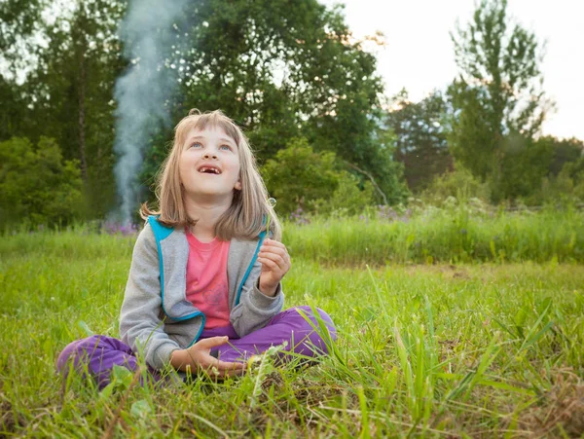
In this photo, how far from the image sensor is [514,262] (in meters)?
5.29

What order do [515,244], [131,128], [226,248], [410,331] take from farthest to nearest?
[131,128] → [515,244] → [226,248] → [410,331]

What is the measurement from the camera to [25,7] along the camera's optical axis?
1783 centimetres

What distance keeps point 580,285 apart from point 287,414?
3.21 meters

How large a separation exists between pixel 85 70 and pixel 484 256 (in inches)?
595

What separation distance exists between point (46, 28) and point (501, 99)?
17.0 meters

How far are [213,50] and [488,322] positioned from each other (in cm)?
1647

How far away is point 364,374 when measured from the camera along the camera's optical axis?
55.5 inches

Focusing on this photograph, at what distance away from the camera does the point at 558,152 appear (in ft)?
125

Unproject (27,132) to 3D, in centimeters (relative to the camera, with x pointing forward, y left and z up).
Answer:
(1706, 860, 282)

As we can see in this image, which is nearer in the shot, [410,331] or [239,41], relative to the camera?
[410,331]

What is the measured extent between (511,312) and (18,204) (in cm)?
1108

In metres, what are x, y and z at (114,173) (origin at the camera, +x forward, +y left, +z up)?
(16.39, 5.55, 1.43)

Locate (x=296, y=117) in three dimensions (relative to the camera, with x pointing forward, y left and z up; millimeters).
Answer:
(17125, -143, 3338)

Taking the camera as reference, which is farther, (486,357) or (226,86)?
(226,86)

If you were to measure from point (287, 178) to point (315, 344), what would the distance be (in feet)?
32.2

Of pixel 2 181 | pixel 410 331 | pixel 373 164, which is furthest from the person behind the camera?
pixel 373 164

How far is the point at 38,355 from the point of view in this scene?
6.91ft

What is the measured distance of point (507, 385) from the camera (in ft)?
3.59

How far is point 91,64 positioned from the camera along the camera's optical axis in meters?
17.0

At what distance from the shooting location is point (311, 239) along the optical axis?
6.14 meters

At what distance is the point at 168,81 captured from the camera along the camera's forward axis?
16.5 m

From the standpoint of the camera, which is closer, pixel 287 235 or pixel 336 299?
pixel 336 299
